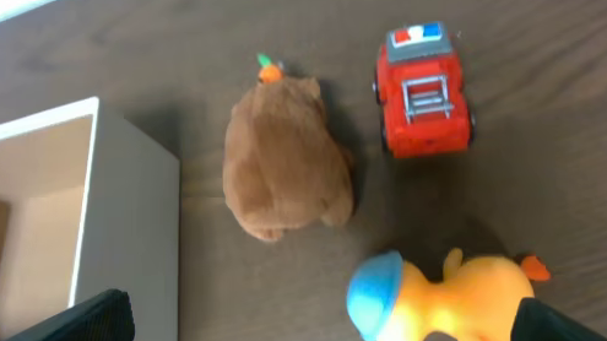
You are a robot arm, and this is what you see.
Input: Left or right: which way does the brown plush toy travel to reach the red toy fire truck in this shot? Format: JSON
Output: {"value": "right"}
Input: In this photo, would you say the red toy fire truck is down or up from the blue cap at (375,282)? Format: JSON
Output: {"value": "up"}
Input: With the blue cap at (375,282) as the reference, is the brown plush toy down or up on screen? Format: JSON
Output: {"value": "up"}
